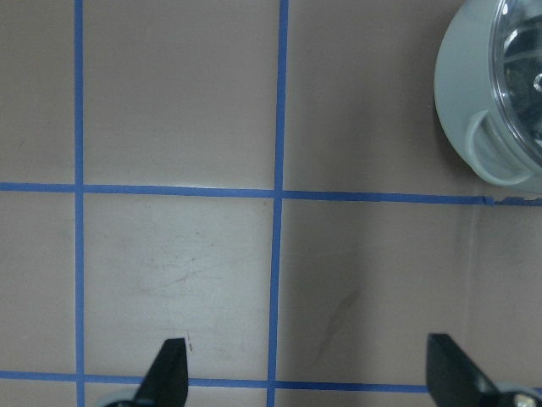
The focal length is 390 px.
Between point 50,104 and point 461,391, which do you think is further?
point 50,104

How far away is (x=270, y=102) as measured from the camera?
46.0 cm

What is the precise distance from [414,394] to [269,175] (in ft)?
1.07

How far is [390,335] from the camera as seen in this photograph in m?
0.48

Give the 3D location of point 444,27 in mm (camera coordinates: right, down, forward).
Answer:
(196, -202, 451)

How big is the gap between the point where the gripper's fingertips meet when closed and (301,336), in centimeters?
34.1

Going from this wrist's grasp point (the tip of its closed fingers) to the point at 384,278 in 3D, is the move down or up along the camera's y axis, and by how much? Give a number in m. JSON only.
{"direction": "down", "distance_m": 0.034}

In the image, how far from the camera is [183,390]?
141mm

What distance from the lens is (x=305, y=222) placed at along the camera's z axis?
47.2 cm

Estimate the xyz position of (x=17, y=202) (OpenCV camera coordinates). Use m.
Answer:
(-0.311, -0.001, 0.472)

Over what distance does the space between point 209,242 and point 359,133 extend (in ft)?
0.72

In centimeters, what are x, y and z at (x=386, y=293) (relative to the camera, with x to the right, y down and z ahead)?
(13.6, 11.1, 47.8)

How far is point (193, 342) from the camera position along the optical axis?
1.592ft

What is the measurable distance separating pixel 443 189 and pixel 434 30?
0.606ft

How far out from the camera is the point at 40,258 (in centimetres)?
47.8

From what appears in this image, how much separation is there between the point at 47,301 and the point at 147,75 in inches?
11.88

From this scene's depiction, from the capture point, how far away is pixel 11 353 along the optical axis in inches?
19.21

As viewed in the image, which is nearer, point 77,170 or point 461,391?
point 461,391

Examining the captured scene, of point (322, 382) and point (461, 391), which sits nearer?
point (461, 391)

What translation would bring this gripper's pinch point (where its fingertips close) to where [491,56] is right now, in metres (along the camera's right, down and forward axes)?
(0.173, -0.183, 0.172)

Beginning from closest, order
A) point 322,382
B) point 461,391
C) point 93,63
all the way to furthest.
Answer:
point 461,391 → point 93,63 → point 322,382

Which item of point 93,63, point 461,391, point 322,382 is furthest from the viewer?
point 322,382

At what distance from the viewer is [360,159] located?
0.47 m

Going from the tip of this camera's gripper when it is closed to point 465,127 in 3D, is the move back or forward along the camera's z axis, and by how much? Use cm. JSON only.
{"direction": "forward", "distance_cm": 22.2}

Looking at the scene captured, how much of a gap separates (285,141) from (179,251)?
185 millimetres

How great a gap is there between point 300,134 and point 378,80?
110mm

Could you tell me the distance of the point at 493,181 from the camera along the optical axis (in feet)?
1.15
